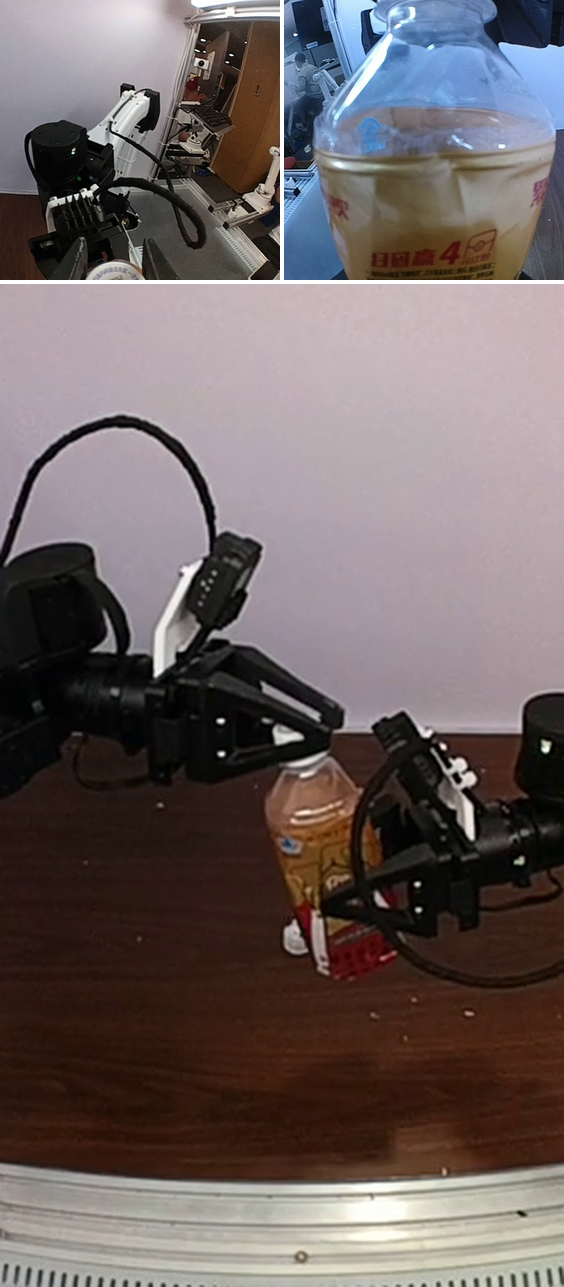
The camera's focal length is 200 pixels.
The white cap located at x=116, y=271 is located 1.6 centimeters from the end effector's fingertips.
